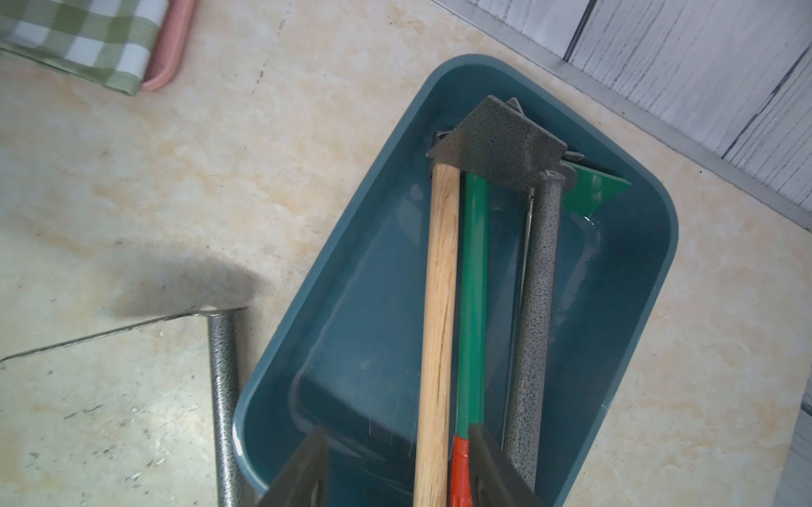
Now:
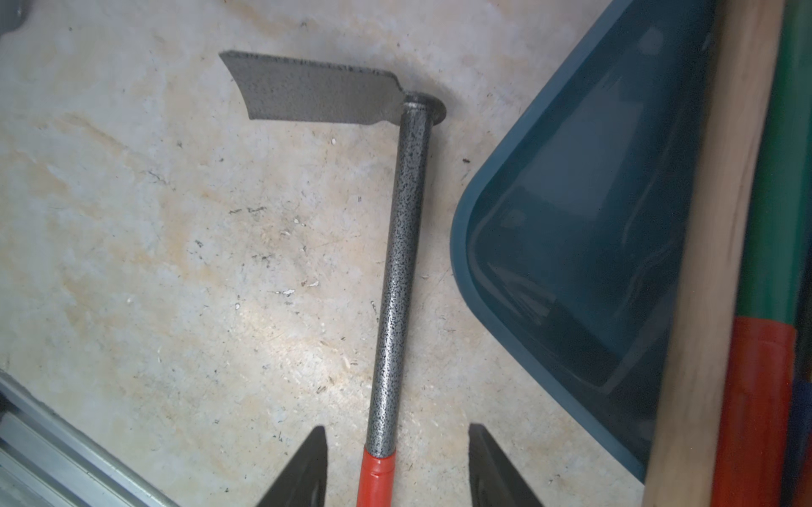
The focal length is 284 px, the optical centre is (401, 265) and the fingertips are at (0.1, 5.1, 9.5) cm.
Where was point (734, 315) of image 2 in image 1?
[448, 441]
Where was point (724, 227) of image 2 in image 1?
[433, 377]
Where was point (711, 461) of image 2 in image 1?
out of view
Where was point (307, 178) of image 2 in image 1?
[140, 370]
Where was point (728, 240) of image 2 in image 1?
[435, 387]
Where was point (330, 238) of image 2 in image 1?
[170, 417]
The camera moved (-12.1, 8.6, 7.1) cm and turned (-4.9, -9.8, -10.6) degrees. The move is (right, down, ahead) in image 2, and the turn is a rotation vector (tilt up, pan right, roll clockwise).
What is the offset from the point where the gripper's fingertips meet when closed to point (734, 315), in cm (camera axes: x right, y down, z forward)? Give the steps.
In image 1: (448, 441)
Lens distortion: small
Without the rotation = (448, 441) rotated by (4.9, 9.8, 10.6) degrees = (465, 424)
Shift in x = 465 − 734 = -269 px
Pixels from centre = 465 − 401 = 64 px
Depth = (focal length × move right − pixels from centre × move ahead) / shift = (284 × (-12.1) − 64 × 7.1) / (-269) = (-3436.4 − 454.4) / (-269) = -3890.8 / (-269) = 14.5 cm
Right of the camera ≈ 17.1 cm
Down from the camera ≈ 2.4 cm
Offset = (right, down, depth) − fingertips = (17.1, 2.4, 14.5) − (0.1, 5.1, 9.5) = (17.0, -2.7, 5.0) cm
Between the fingers? no
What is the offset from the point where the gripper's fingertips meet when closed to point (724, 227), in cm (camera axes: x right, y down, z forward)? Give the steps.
In image 1: (433, 377)
Lens distortion: small
Without the rotation = (433, 377) rotated by (4.9, 9.8, 10.6) degrees = (462, 361)
Shift in x = 462 − 724 = -262 px
Pixels from centre = 462 − 401 = 61 px
Depth = (focal length × move right − pixels from centre × move ahead) / shift = (284 × (-12.1) − 61 × 7.1) / (-262) = (-3436.4 − 433.1) / (-262) = -3869.5 / (-262) = 14.8 cm
Right of the camera = (x − centre x) × depth / focal length = (724 − 401) × 14.8 / 284 = 16.8 cm
Down from the camera = (y − centre y) × depth / focal length = (227 − 265) × 14.8 / 284 = -2.0 cm
Offset = (right, down, depth) − fingertips = (16.8, -2.0, 14.8) − (0.1, 5.1, 9.5) = (16.7, -7.1, 5.3) cm
Between the fingers? no
